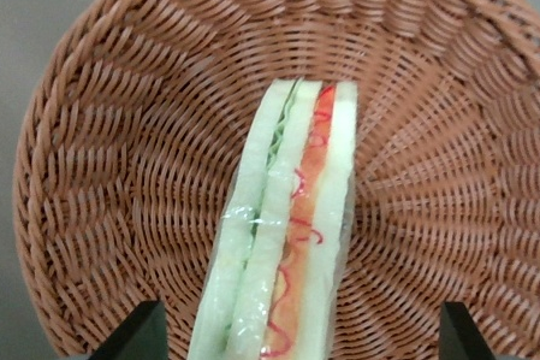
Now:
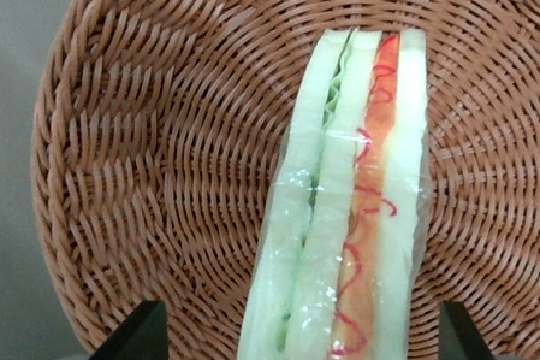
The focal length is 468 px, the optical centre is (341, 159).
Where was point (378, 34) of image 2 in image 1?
[319, 84]
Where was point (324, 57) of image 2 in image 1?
[271, 104]
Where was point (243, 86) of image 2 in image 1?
[204, 123]
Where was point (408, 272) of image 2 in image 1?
[328, 290]
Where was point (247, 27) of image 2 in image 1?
[207, 72]
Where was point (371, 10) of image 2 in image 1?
[314, 61]
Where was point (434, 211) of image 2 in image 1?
[368, 234]
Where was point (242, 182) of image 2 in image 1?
[202, 207]
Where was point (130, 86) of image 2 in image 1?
[103, 123]
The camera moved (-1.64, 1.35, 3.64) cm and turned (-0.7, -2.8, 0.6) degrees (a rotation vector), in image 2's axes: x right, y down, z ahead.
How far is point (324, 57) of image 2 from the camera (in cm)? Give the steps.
In image 1: (271, 104)
Lens distortion: small
Without the rotation = (271, 104) rotated by (0.7, 2.8, -0.6) degrees = (294, 99)
Parallax in y = 99 - 57 = 42 px
Pixels from centre = 99 - 159 = -60 px
Depth = (focal length · move down - pixels from centre · move ahead) / parallax = (468 · 1.35 - (-60) · 3.64) / 42 = (631.8 - (-218.4)) / 42 = 850.2 / 42 = 20.2 cm
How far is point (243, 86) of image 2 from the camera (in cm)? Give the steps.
In image 1: (204, 123)
Lens distortion: small
Without the rotation = (204, 123) rotated by (0.7, 2.8, -0.6) degrees = (228, 119)
Parallax in y = 119 - 86 = 33 px
Pixels from centre = 119 - 159 = -40 px
Depth = (focal length · move down - pixels from centre · move ahead) / parallax = (468 · 1.35 - (-40) · 3.64) / 33 = (631.8 - (-145.6)) / 33 = 777.4 / 33 = 23.6 cm
